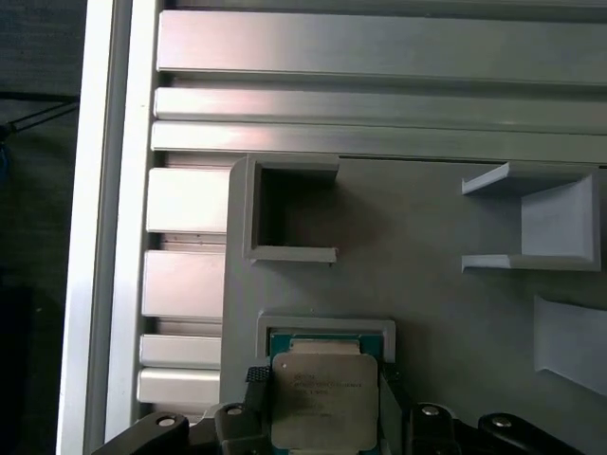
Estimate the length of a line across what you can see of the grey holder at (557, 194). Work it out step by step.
True size ≈ 3.7 cm
Edge pixels: (531, 164), (531, 268)
Size in pixels = 268 − 164 = 104 px
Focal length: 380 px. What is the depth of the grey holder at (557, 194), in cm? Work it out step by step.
Distance = focal length × true size / size in pixels = 380 × 3.7 / 104 = 13.5 cm
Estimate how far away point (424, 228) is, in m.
0.168
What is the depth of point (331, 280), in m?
0.167
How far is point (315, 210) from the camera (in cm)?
16.9
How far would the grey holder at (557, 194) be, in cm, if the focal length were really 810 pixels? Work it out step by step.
Distance = focal length × true size / size in pixels = 810 × 3.7 / 104 = 28.8 cm
